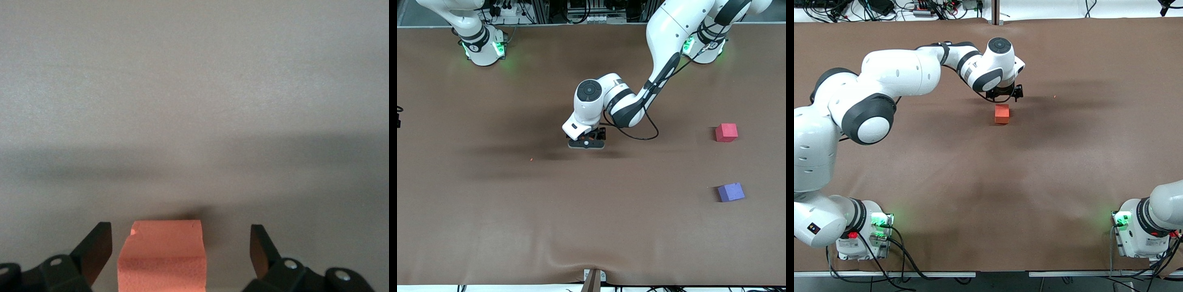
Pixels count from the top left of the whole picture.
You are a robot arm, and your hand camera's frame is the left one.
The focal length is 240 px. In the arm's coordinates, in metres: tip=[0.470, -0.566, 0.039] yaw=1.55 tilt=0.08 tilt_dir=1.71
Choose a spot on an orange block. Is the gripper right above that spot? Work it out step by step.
Orange block: pixel (162, 255)
Where the gripper would land: (181, 237)
Gap right in the picture ≈ -0.013 m
Gap up in the picture ≈ -0.004 m
Picture right, in the arm's axes = (cos(yaw), sin(yaw)) = (cos(1.55), sin(1.55)) = (0.021, 1.000)
Picture up, in the arm's axes = (-sin(yaw), cos(yaw)) = (-1.000, 0.021)
Move = gap right × picture right + gap up × picture up = -0.013 × (0.021, 1.000) + (-0.004) × (-1.000, 0.021) = (0.004, -0.013) m
New position = tip + move = (0.470, -0.566) + (0.004, -0.013) = (0.474, -0.579) m
Length of the move = √(0.004² + (-0.013)²) = 0.014 m
Lined up (within 0.02 m)? 0.014 < 0.02, so yes
